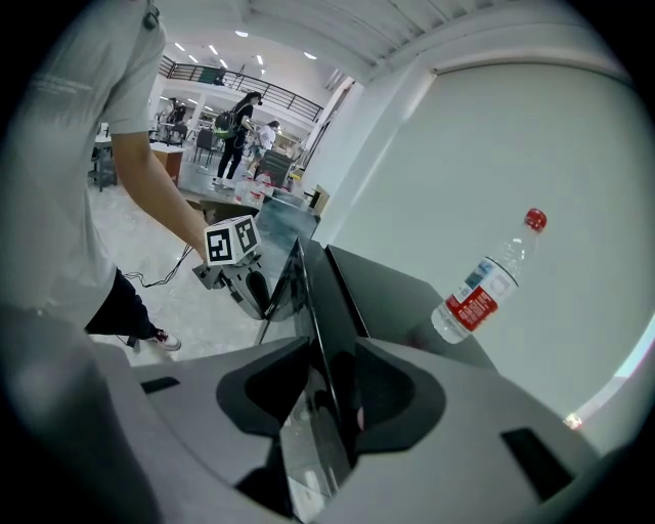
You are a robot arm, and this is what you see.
**Question:** Tell me the distance from the camera to the surface at 239,258. Report lengths in centimetres. Answer in a sentence.
**Answer:** The estimated depth of the surface at 239,258 from the camera is 24 centimeters.

**Question:** which one is more distant the surface at 216,351 or the surface at 366,162
Answer in a sentence.
**Answer:** Between the surface at 216,351 and the surface at 366,162, the object deeper in the scene is the surface at 366,162.

**Question:** In three-dimensional space, how far apart are the surface at 233,348 and the surface at 216,351 in centimetres? Answer in a sentence.
**Answer:** The direct distance between the surface at 233,348 and the surface at 216,351 works out to 12 centimeters.

**Question:** Is the surface at 233,348 more than 40 centimeters from where the picture was taken?
**Answer:** yes

**Question:** How far off is the surface at 345,146 from whoever took this picture in centimetres? Answer in a sentence.
**Answer:** Looking through the camera, the surface at 345,146 is about 138 centimeters away.

**Question:** The surface at 362,264 vs the surface at 358,296, which is nearer the lens? Answer in a sentence.
**Answer:** In the comparison between the surface at 362,264 and the surface at 358,296, the closer to the camera is the surface at 358,296.

